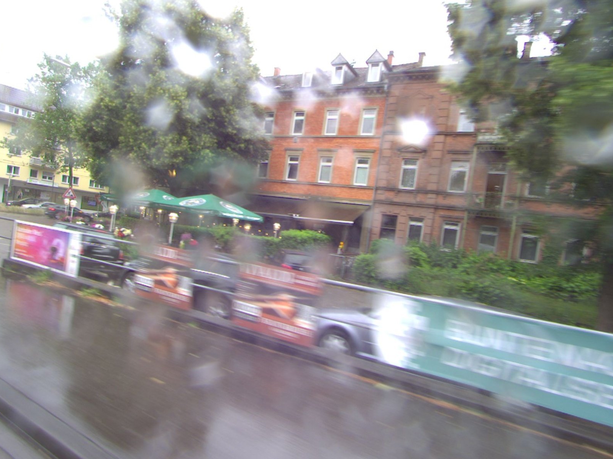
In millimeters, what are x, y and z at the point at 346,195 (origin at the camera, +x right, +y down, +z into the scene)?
(2837, -2317, 27273)

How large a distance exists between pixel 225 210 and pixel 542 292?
1556 centimetres

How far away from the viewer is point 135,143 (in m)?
21.8

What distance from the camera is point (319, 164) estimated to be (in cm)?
2838

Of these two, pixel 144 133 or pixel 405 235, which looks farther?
pixel 405 235

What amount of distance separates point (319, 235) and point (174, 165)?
979cm

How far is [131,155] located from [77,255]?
53.6ft

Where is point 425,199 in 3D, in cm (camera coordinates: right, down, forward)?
(763, -182, 2479)

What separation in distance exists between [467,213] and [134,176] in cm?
1994

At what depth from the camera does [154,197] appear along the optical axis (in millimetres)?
19351

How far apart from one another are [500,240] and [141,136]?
858 inches

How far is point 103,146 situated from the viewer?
2339 centimetres

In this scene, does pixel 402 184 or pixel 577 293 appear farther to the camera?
pixel 402 184

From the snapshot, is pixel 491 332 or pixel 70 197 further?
pixel 70 197

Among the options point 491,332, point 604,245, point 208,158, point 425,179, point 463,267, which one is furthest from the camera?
point 425,179

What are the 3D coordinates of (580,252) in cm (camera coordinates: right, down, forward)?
(727, 60, 1047)

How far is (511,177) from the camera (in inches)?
896

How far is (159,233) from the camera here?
2269 cm

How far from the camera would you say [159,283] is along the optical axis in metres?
5.62

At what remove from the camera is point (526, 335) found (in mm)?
3489

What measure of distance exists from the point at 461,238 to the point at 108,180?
2294 cm

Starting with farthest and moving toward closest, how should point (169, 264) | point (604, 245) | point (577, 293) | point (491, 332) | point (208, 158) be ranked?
point (208, 158), point (577, 293), point (604, 245), point (169, 264), point (491, 332)

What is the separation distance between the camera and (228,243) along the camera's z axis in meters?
15.4
